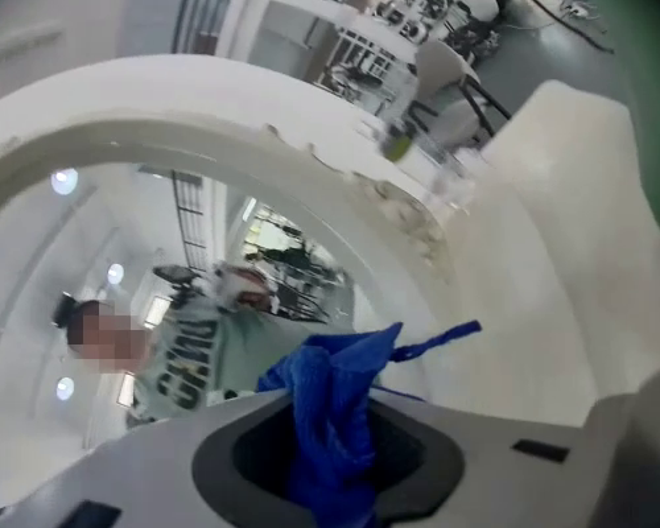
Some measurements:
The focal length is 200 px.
Could you estimate how far the cloth @ (337, 442) is from the camera in centimetres? Reply in plain English.
=> About 7cm from the camera.
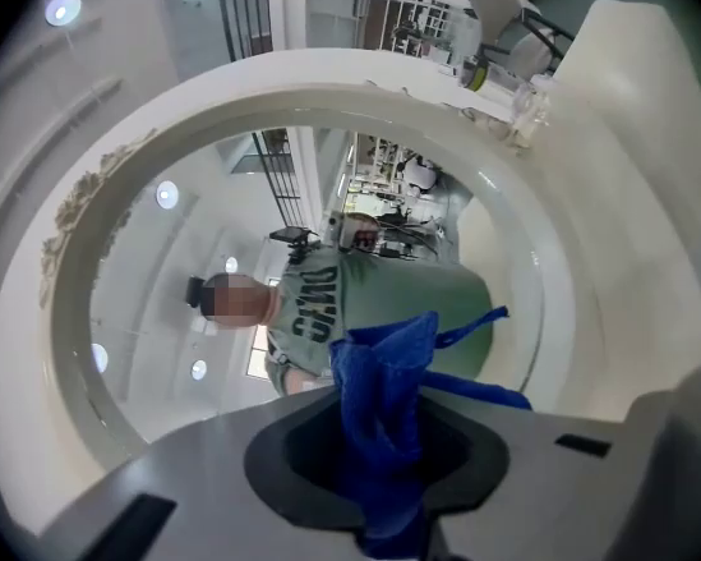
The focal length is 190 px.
Could you estimate how far the spot at (335, 215) is from the camera in centimetres? Reply in plain English.
=> About 48cm from the camera.
